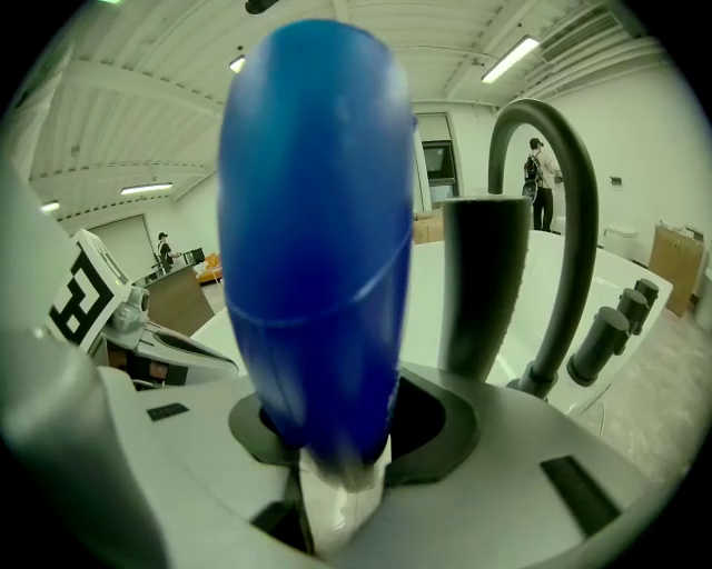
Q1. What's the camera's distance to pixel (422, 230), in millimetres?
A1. Close to 2059 millimetres.

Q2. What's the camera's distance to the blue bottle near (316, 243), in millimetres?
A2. Close to 52 millimetres.

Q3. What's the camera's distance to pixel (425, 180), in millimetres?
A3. Close to 2817 millimetres.

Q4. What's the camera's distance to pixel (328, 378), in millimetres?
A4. Close to 56 millimetres.

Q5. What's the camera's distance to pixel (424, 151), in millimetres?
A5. Close to 2680 millimetres.

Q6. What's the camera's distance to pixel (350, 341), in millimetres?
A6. Close to 56 millimetres.

